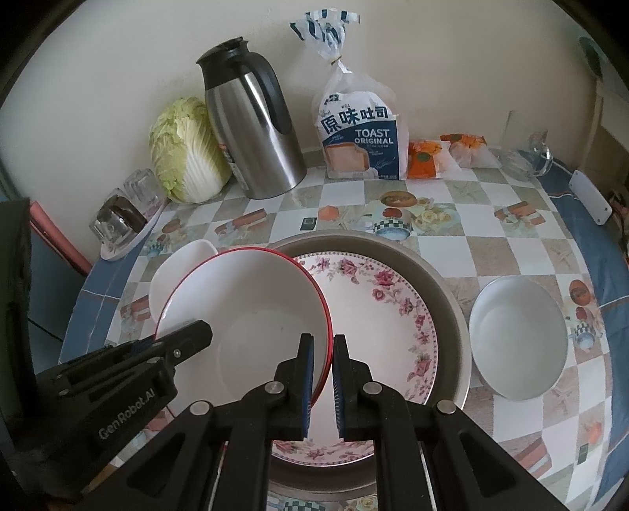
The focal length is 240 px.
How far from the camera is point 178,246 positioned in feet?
1.264

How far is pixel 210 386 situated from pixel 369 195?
318 millimetres

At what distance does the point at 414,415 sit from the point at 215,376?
5.55 inches

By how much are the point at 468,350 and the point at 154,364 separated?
194mm

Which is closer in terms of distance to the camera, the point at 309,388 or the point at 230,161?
the point at 309,388

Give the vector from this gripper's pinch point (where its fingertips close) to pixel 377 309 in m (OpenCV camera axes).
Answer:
(0.052, -0.008, 0.083)

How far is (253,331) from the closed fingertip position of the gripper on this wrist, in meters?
0.064

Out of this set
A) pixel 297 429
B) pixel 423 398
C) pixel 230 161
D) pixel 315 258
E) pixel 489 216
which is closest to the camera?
pixel 297 429

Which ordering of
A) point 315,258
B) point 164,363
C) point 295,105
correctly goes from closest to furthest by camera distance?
point 164,363, point 315,258, point 295,105

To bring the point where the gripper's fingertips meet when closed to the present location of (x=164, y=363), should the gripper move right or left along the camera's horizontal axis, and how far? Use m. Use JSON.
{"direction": "left", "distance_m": 0.072}

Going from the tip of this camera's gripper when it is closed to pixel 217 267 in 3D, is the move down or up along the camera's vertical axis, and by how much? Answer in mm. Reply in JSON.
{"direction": "up", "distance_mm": 42}

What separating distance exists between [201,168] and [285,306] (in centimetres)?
33.7

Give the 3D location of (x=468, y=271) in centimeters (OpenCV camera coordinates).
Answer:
(17.4, -0.7, 24.2)

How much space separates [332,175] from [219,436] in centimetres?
38.9

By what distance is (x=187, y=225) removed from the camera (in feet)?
1.357

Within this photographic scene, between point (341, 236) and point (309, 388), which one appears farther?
point (341, 236)

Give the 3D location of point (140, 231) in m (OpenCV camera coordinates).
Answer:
(-0.403, -0.103, 0.433)

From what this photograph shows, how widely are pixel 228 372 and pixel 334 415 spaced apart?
0.295 feet

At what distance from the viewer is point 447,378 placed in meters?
0.145

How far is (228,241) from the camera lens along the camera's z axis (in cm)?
35.6

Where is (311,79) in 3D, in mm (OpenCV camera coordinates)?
(-14, -363, 335)

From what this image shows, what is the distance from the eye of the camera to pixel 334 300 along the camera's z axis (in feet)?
0.749

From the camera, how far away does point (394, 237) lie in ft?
0.955

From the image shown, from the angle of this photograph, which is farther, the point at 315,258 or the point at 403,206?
the point at 403,206

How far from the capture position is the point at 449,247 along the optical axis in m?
0.264

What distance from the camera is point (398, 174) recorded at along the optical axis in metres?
0.338

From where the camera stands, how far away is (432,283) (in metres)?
0.185
